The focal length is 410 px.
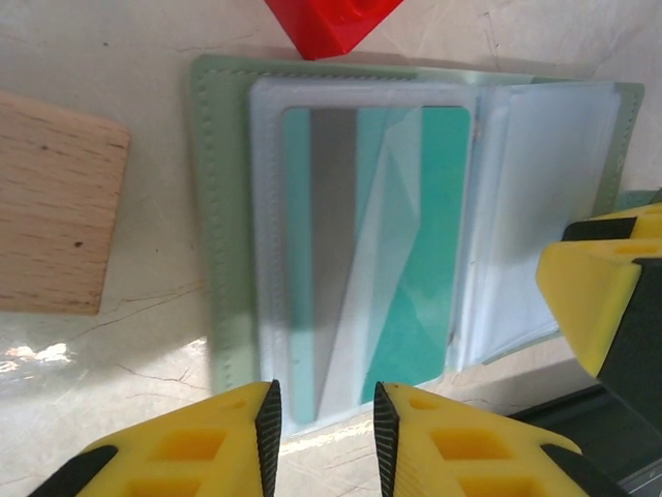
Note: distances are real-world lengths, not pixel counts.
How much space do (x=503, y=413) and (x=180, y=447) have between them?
6.43 inches

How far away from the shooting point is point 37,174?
55 millimetres

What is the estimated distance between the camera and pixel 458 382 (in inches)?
6.40

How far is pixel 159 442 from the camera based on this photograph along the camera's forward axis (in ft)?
0.210

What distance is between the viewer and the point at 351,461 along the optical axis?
14.8cm

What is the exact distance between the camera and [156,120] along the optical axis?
86mm

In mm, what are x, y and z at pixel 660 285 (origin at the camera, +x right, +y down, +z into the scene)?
(80, 8, 95)

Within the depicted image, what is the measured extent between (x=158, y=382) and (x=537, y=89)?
141mm

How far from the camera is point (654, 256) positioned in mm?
102

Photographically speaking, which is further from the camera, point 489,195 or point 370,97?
point 489,195

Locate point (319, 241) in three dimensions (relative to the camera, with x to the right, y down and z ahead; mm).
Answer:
(-2, -2, 105)

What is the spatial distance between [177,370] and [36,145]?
69 mm

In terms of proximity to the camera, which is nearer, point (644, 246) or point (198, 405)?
point (198, 405)

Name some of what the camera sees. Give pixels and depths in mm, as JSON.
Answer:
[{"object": "teal card", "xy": [414, 207], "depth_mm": 114}]

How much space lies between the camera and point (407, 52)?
107 millimetres

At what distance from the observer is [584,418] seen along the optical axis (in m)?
0.198

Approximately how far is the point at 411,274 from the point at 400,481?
0.063m
